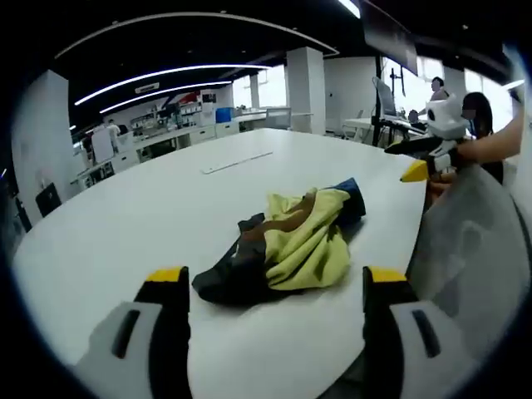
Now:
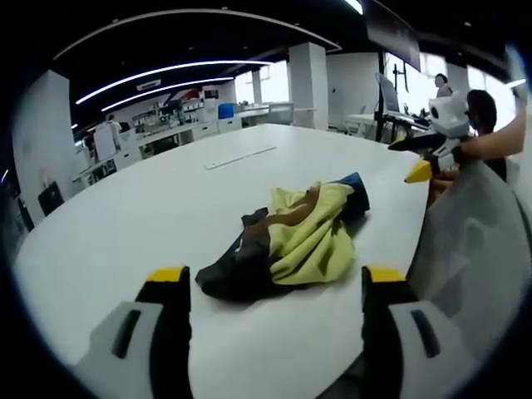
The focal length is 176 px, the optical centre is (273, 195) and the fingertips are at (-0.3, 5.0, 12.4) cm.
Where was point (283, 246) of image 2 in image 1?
[279, 252]
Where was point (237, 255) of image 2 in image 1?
[233, 261]
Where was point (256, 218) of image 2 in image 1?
[252, 223]
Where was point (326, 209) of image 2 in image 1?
[322, 214]
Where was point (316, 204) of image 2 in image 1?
[312, 209]
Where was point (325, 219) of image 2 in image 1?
[321, 225]
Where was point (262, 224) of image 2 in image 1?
[258, 229]
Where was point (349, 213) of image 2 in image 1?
[345, 218]
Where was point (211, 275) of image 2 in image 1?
[208, 280]
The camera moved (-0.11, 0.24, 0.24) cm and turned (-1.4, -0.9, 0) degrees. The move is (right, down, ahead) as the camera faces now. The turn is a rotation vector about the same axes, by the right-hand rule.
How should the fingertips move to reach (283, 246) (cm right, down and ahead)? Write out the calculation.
Match in image 1: (279, 252)
Lens distortion: small
Corrected for the turn = (279, 252) rotated by (1.4, 0.9, 0) degrees = (282, 247)
Shift in x = 282 - 283 = -1 px, too small to triangulate
Depth by eye ≈ 19.2 cm
Right of the camera = (x - centre x) × depth / focal length = (283 - 273) × 19.2 / 176 = 1.1 cm
Down from the camera = (y - centre y) × depth / focal length = (246 - 195) × 19.2 / 176 = 5.6 cm
Offset = (right, down, depth) - fingertips = (1.1, 5.6, 19.2) - (-0.3, 5.0, 12.4) = (1.4, 0.6, 6.8) cm
Would the fingertips close on that exact spot? no
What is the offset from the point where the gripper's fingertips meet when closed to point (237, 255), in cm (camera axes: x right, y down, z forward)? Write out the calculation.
Match in image 1: (233, 261)
Lens distortion: small
Corrected for the turn = (233, 261) rotated by (1.4, 0.9, 0) degrees = (236, 256)
Shift in x = 236 - 237 = -1 px, too small to triangulate
Depth by eye ≈ 18.2 cm
Right of the camera ≈ -4.0 cm
Down from the camera ≈ 6.6 cm
Offset = (right, down, depth) - fingertips = (-4.0, 6.6, 18.2) - (-0.3, 5.0, 12.4) = (-3.7, 1.6, 5.8) cm
Would the fingertips close on that exact spot? no
